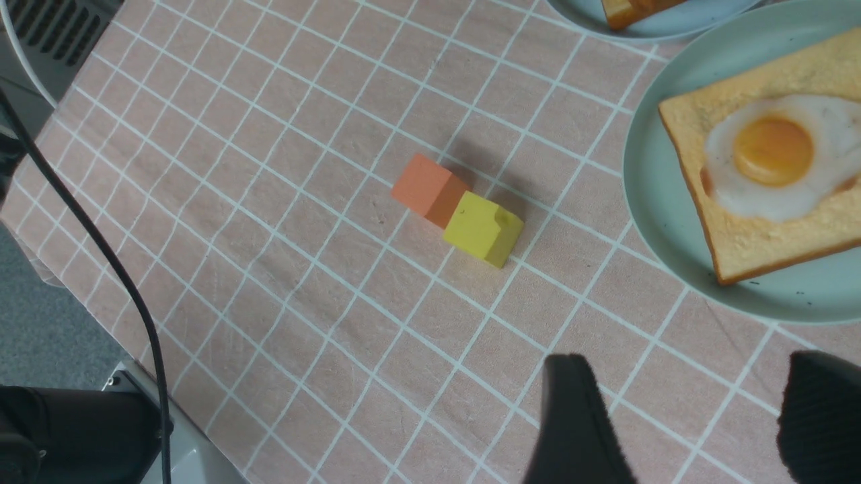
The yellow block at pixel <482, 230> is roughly 0.046 m across.
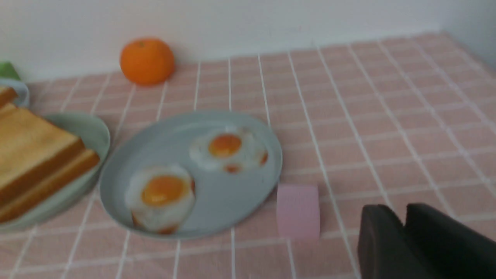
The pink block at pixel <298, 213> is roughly 0.034 m across.
